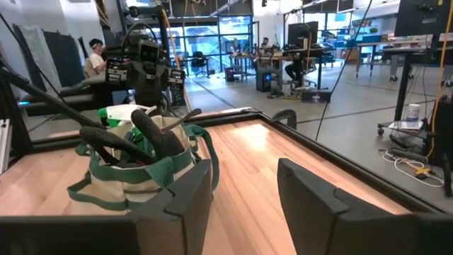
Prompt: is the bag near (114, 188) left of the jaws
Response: Yes

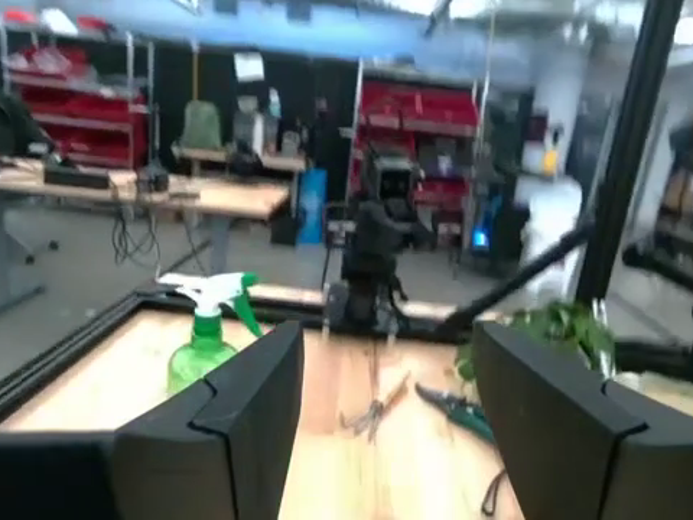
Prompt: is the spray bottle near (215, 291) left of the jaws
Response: Yes

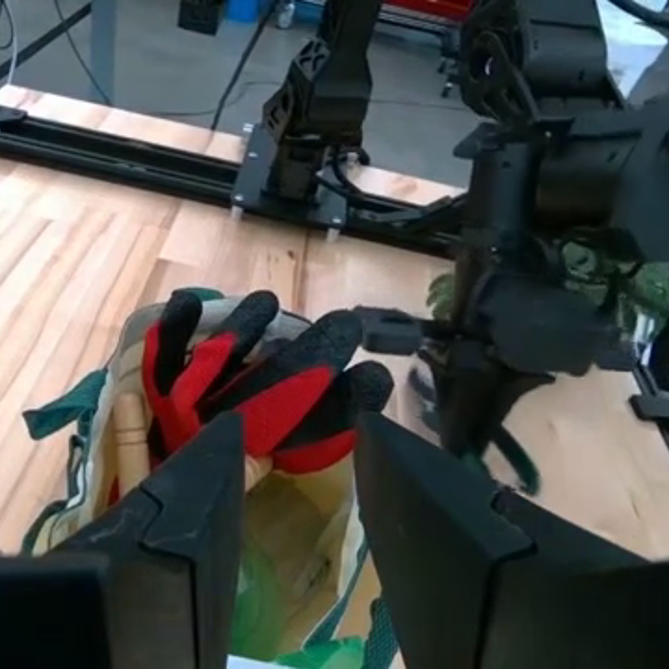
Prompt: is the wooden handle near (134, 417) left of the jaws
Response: Yes

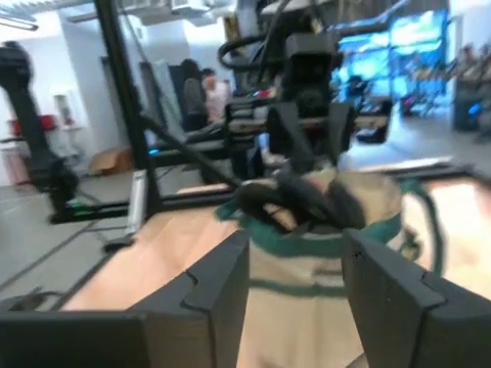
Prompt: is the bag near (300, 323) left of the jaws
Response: No

